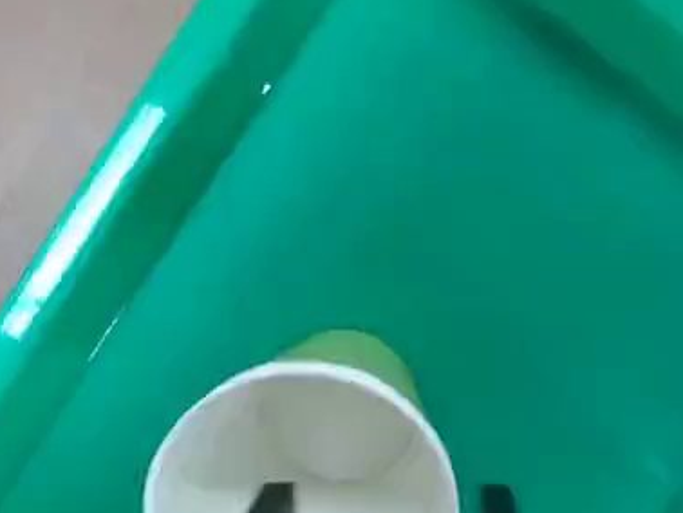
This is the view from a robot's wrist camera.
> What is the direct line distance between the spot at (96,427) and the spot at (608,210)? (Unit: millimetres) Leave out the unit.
202
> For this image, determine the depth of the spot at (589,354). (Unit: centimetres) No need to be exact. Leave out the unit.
25
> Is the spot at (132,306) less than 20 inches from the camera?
yes
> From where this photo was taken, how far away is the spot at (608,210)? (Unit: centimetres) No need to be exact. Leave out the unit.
24
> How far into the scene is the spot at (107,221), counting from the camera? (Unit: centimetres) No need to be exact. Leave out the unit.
23
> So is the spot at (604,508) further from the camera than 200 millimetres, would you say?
yes
